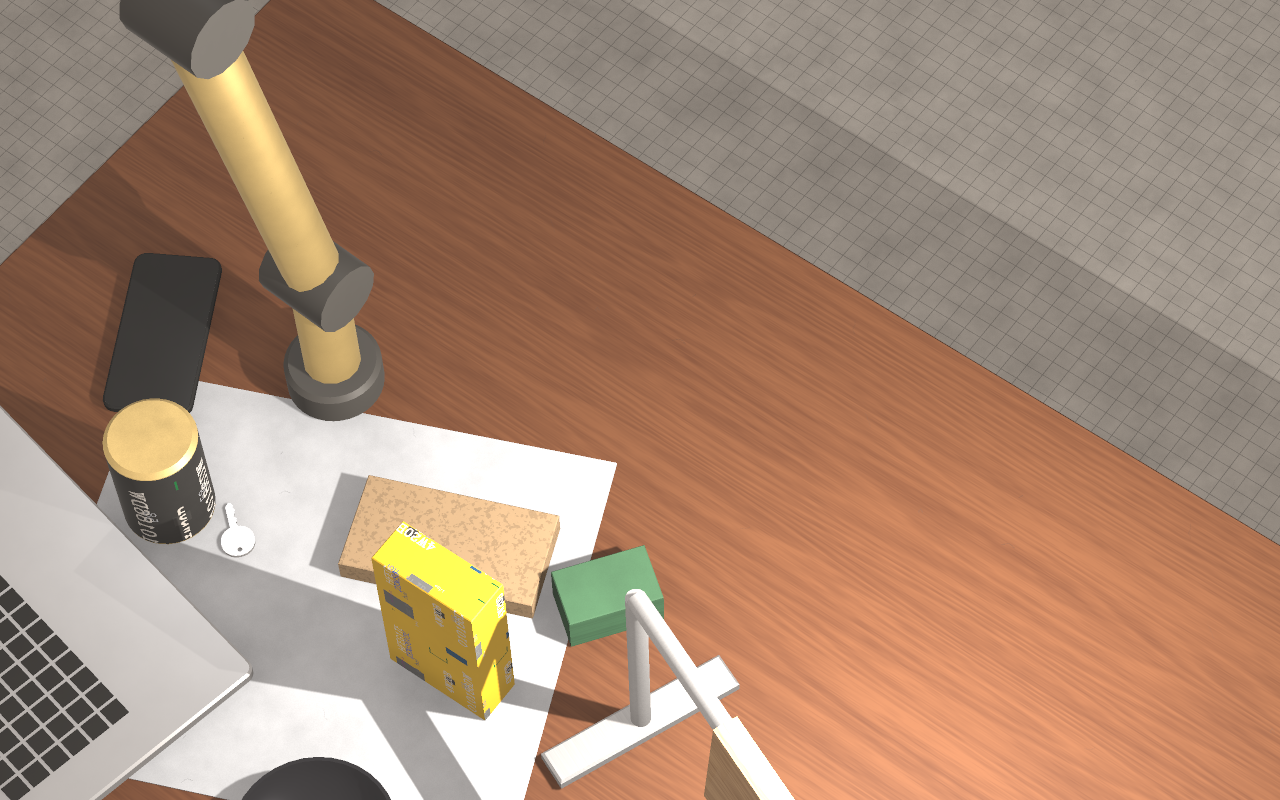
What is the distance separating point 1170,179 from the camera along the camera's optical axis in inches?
139.89

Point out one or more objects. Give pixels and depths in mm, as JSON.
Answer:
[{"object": "block", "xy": [603, 593], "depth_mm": 2427}, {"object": "phone", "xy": [163, 330], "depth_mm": 2596}]

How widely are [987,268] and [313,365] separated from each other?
118.0 centimetres

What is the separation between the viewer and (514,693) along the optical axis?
7.960 ft

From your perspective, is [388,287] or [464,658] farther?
[388,287]

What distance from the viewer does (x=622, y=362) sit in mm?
2583

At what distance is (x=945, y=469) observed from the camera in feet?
8.28

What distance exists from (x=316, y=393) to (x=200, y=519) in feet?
0.46

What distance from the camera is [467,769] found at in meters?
2.39

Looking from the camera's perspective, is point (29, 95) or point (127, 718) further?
point (29, 95)

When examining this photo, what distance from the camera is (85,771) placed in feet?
7.83

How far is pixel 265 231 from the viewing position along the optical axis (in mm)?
2329

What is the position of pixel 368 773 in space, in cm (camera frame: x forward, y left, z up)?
(236.5, 20.5, -28.2)

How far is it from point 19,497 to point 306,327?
27.4 centimetres

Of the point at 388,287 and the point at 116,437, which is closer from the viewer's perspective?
the point at 116,437

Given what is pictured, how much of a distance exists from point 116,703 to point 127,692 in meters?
0.01

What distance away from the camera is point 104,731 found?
2402 mm

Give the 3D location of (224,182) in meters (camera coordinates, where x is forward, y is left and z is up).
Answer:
(2.685, 0.356, 0.186)
